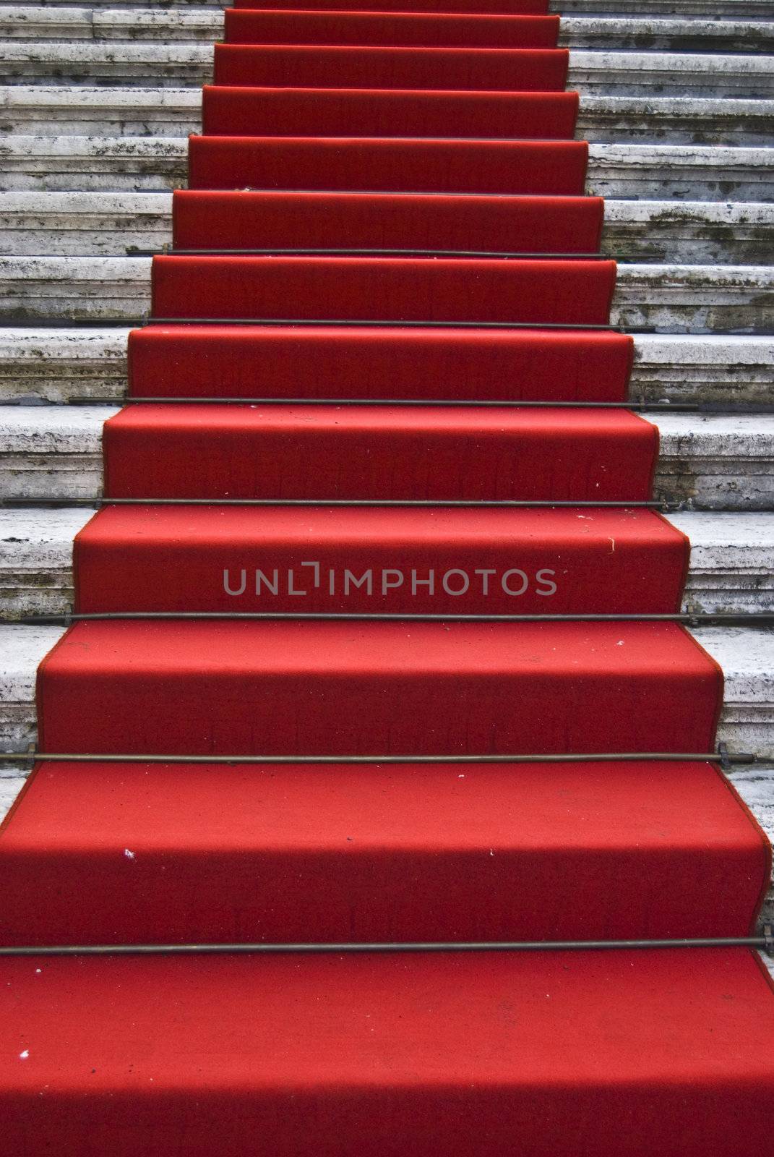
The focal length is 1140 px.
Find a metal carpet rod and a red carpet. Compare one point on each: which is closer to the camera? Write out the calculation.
Metal carpet rod: at (359, 321), depth ≈ 279.9 cm
Red carpet: at (376, 690), depth ≈ 215.8 cm
Compare the depths: 215.8 < 279.9
Answer: red carpet
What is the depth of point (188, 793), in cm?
207.3
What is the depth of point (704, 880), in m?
1.999
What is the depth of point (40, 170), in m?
3.133
